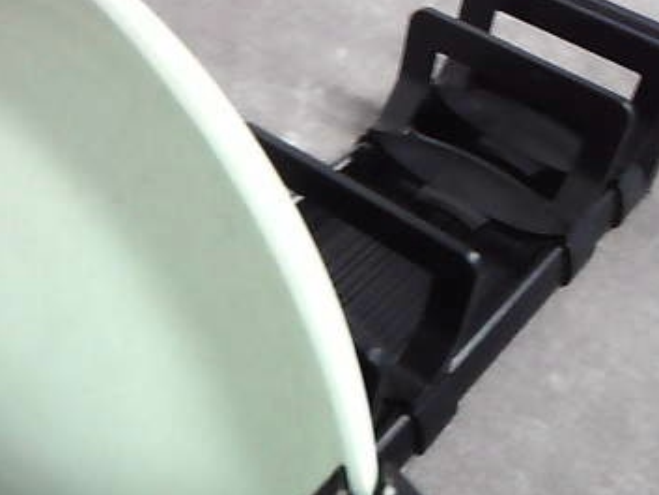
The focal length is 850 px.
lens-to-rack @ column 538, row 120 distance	0.39 metres
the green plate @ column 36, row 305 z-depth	0.17 metres
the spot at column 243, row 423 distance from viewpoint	0.15 metres
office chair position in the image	not in view
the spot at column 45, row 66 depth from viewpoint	0.15 metres
